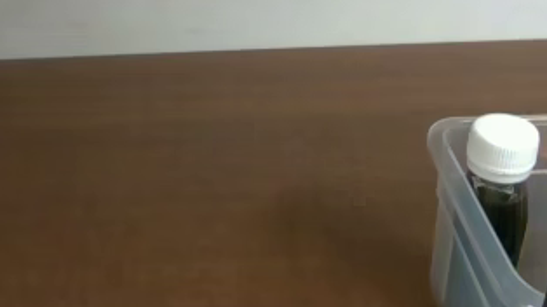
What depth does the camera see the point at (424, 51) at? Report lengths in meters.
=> roughly 0.62 m
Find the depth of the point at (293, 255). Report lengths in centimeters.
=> roughly 36 cm
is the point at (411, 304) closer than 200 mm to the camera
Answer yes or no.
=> no
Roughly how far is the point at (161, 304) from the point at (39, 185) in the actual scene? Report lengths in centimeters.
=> roughly 16 cm
